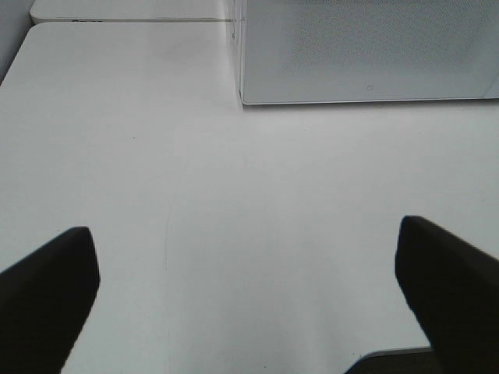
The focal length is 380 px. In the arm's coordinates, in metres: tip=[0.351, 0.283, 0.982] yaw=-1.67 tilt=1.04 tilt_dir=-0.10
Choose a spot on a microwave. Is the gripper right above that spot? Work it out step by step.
Microwave: at (366, 51)
Going straight down, the gripper lands: below the image
Offset right in the image ≈ 0.153 m
Offset up in the image ≈ 0.370 m
Image right, in the arm's axes = (cos(yaw), sin(yaw)) = (cos(-1.67), sin(-1.67)) = (-0.099, -0.995)
Image up, in the arm's axes = (-sin(yaw), cos(yaw)) = (0.995, -0.099)
Move = offset right × image right + offset up × image up = 0.153 × (-0.099, -0.995) + 0.370 × (0.995, -0.099) = (0.353, -0.189) m
Goal = tip + move = (0.351, 0.283) + (0.353, -0.189) = (0.704, 0.094) m
Distance to move = √(0.353² + (-0.189)²) = 0.400 m
Lined up (within 0.02 m)? 0.400 ≥ 0.02, so no
